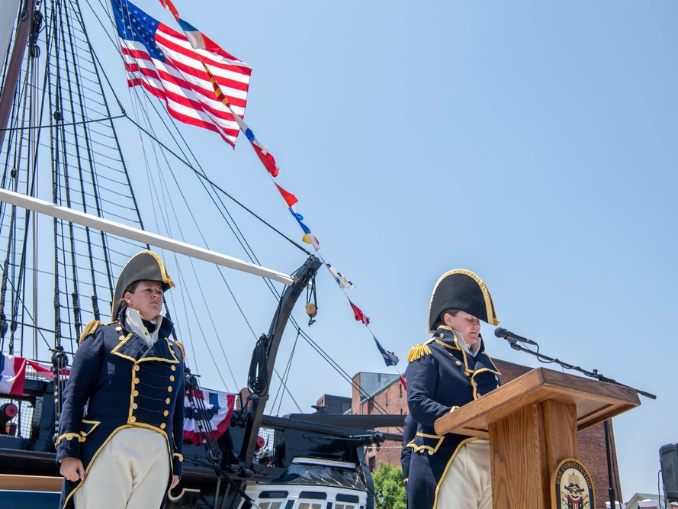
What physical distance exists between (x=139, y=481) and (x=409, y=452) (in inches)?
50.6

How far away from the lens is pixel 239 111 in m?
7.06

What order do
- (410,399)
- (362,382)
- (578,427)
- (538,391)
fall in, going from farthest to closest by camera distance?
(362,382) → (410,399) → (578,427) → (538,391)

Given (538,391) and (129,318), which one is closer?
(538,391)

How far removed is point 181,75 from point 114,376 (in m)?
4.77

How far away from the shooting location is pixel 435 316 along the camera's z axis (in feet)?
10.9

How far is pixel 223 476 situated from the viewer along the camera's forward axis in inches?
250

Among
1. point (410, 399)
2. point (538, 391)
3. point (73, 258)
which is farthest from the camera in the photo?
point (73, 258)

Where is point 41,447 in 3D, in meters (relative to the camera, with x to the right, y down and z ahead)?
(-2.57, 1.67, 5.78)

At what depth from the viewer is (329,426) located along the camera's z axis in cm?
755

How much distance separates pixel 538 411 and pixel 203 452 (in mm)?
5172

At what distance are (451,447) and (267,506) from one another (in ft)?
13.9

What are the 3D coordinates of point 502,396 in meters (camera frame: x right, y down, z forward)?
(0.52, 0.45, 2.12)

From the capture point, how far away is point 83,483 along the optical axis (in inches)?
121

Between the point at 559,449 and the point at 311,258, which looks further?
the point at 311,258

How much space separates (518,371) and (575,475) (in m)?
30.8

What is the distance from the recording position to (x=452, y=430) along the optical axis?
2453 millimetres

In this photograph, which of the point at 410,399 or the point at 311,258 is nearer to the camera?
the point at 410,399

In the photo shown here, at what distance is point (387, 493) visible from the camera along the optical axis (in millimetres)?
26381

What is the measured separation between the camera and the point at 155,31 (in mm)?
7484

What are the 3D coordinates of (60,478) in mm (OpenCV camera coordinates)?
(-1627, 1311, 3913)

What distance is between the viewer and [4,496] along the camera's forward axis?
3.58 m

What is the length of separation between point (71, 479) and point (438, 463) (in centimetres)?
166
